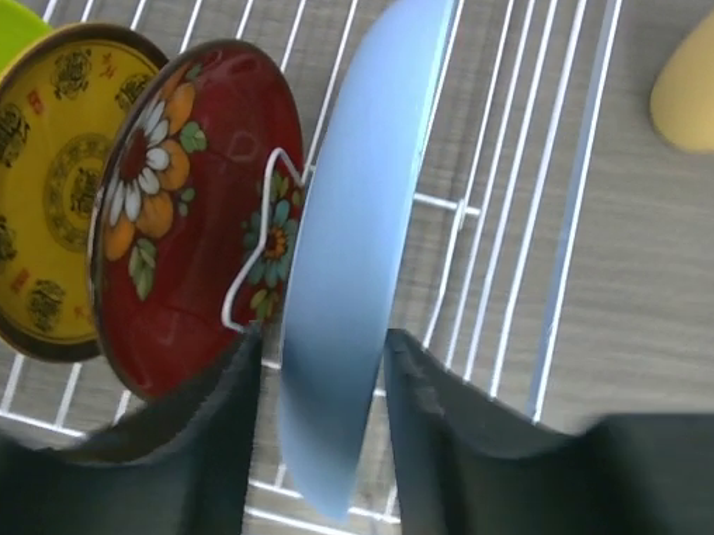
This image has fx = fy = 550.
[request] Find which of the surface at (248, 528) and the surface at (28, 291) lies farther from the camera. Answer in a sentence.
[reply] The surface at (248, 528) is further away.
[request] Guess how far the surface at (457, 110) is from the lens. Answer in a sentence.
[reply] I'd estimate 340 mm.
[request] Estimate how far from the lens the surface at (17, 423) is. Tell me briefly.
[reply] Close to 299 mm.
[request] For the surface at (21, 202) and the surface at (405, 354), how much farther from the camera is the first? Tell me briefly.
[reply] 101 mm more distance.
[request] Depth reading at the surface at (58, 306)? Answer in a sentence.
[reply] It's roughly 239 mm from the lens.
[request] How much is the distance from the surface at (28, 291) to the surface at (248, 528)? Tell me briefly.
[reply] Roughly 172 mm.
